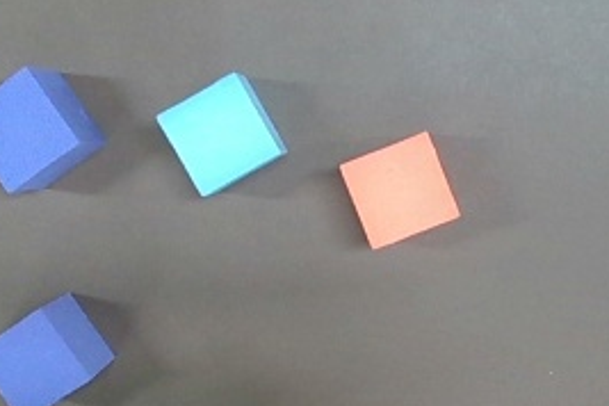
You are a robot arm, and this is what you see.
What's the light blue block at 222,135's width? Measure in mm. roughly 63 millimeters
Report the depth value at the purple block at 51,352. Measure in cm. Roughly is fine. roughly 60 centimeters
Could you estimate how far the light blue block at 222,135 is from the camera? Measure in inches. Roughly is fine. roughly 23 inches
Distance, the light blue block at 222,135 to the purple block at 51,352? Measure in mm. roughly 189 millimeters
